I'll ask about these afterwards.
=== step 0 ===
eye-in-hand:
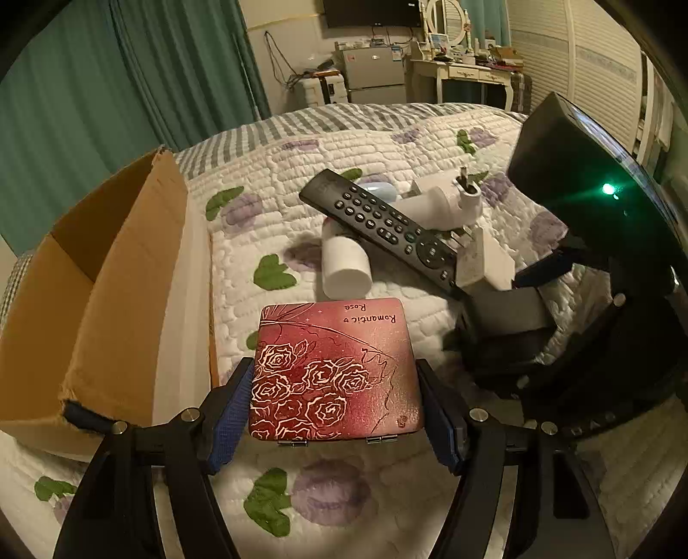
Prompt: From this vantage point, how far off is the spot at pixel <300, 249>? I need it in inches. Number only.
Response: 8.9

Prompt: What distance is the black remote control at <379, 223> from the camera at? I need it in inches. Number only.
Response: 7.5

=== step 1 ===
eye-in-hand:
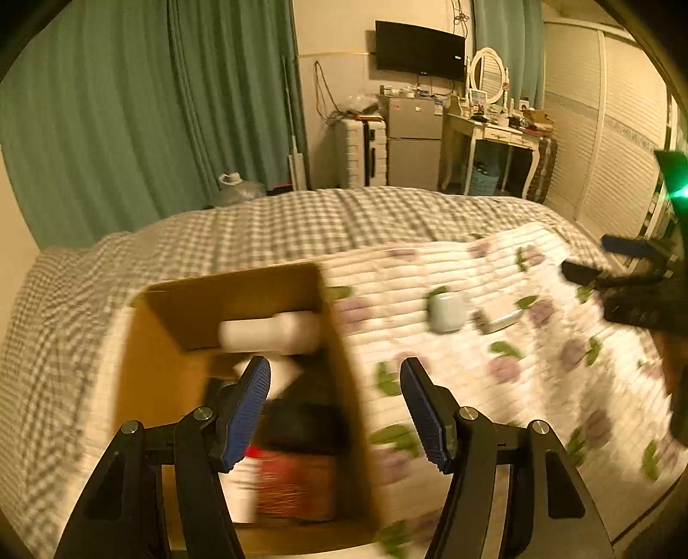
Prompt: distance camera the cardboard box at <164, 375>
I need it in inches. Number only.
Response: 8.5

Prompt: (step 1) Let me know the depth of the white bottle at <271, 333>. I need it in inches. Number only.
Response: 9.3

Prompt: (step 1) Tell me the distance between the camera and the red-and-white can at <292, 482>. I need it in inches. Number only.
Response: 7.2

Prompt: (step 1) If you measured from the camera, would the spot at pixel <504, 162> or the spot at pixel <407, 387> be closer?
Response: spot at pixel <407, 387>

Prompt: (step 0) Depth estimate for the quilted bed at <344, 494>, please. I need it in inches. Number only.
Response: 4.4

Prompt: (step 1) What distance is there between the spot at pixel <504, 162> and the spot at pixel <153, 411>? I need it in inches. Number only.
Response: 105.5

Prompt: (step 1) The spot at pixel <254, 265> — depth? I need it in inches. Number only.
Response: 13.4

